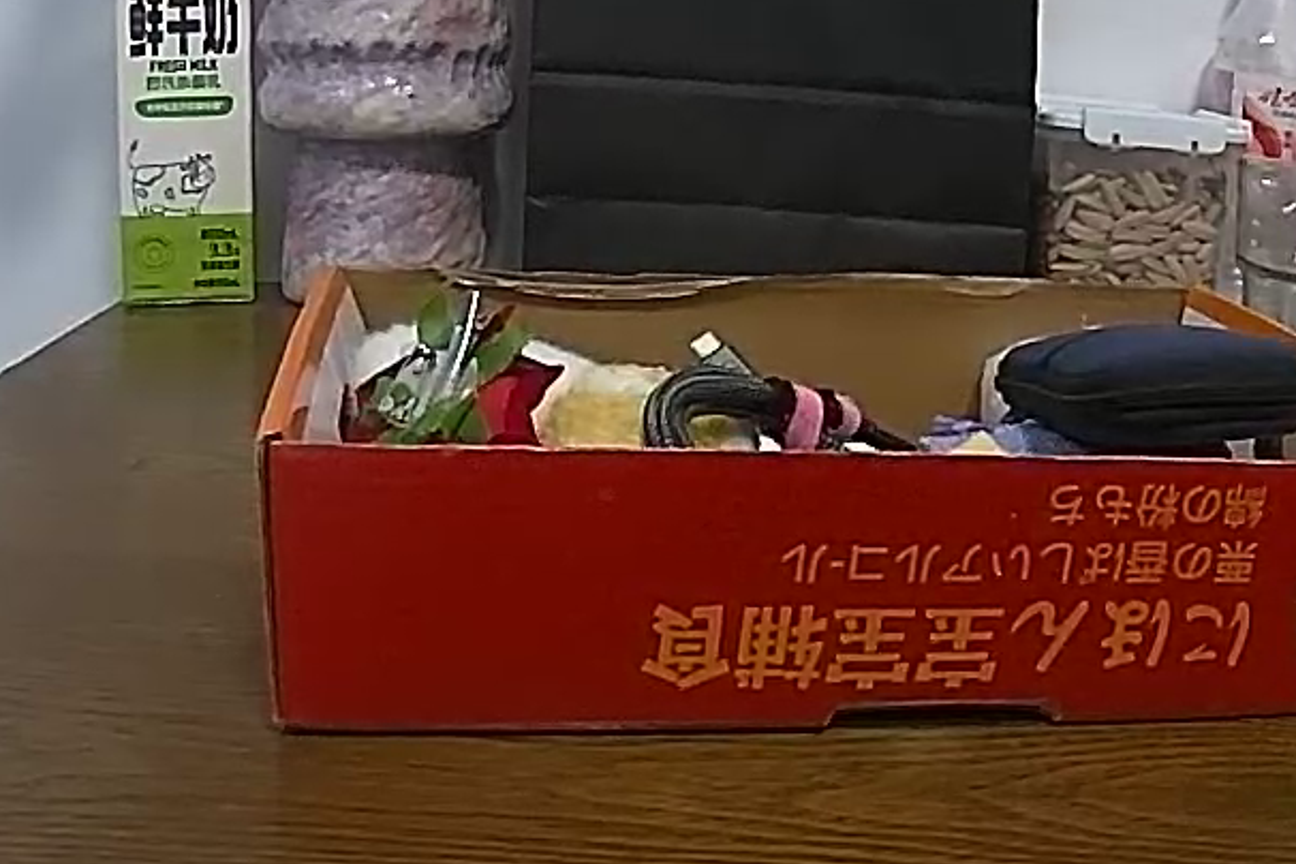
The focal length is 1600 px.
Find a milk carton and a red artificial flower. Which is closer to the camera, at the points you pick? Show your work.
Milk carton: at (184, 84), depth ≈ 82.1 cm
Red artificial flower: at (473, 394), depth ≈ 41.9 cm
Compare the depths: 41.9 < 82.1
Answer: red artificial flower
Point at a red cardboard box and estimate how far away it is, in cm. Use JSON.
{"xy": [869, 587], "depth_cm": 36.5}
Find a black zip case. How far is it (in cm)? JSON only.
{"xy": [1158, 383], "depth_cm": 40.0}
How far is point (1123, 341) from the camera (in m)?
0.42
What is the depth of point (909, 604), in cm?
36.7
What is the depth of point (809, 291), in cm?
57.5
